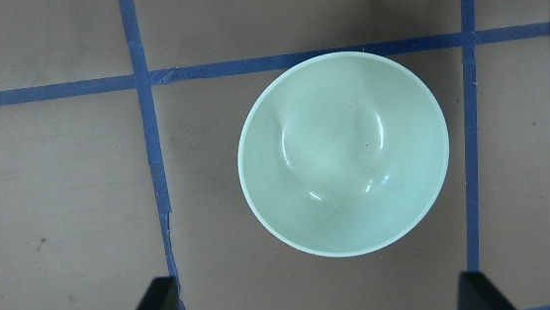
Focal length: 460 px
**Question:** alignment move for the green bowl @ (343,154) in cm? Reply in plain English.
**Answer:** That's 3.5 cm right and 1.1 cm up.

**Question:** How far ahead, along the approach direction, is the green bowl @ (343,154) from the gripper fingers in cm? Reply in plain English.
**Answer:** Approx. 18.7 cm.

